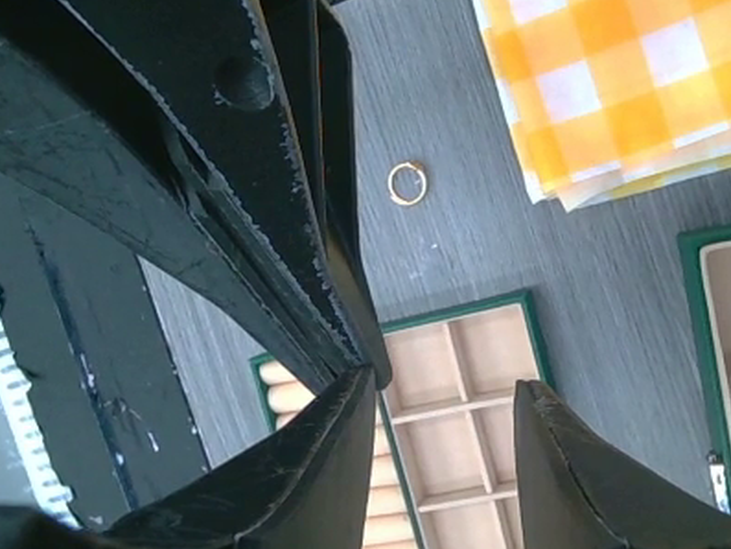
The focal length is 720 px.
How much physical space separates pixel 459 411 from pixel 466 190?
11.6 cm

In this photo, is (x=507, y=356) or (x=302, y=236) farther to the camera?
(x=507, y=356)

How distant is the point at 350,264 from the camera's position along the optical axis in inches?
6.12

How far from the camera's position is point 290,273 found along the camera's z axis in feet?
0.421

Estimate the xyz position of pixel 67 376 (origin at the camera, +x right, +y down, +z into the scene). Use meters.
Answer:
(-0.181, 0.063, 0.462)

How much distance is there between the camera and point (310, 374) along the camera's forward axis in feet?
0.485

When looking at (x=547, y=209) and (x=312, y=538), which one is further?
(x=547, y=209)

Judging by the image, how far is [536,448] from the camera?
0.104 metres

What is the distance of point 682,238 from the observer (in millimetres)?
315

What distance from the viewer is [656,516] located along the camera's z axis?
7.1 centimetres

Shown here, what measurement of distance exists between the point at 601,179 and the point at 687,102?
5.4 centimetres

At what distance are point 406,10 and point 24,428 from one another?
347mm

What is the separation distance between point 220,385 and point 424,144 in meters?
0.184

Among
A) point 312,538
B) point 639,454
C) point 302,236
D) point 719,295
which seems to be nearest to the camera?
point 312,538

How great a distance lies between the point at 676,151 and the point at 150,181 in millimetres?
287

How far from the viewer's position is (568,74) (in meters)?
0.342

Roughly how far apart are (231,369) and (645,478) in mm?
361

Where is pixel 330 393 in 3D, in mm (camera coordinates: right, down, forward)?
(-6, 21, 129)

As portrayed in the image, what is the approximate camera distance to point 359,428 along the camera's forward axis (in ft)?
0.417

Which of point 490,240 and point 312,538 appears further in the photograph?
point 490,240

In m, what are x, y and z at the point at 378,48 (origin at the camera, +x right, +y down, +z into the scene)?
(0.007, -0.116, 0.380)

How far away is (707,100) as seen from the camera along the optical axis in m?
0.324

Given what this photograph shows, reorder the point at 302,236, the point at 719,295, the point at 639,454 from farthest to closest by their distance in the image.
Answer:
the point at 639,454 → the point at 719,295 → the point at 302,236
